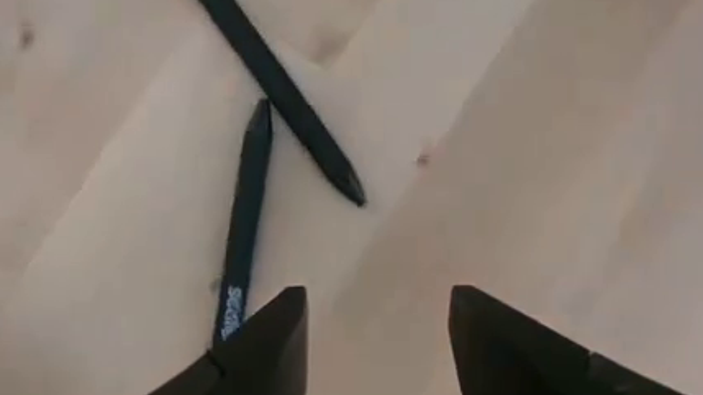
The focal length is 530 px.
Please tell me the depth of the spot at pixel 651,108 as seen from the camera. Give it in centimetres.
Somewhere near 20.1 centimetres.
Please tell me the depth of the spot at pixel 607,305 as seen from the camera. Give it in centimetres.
Somewhere near 20.1 centimetres.
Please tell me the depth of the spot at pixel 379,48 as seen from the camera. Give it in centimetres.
Somewhere near 18.5 centimetres.
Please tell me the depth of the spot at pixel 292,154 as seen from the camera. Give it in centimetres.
Somewhere near 18.1 centimetres.
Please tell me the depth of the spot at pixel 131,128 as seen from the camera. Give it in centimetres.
Somewhere near 17.3 centimetres.
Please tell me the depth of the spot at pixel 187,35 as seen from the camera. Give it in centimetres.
Somewhere near 17.5 centimetres.
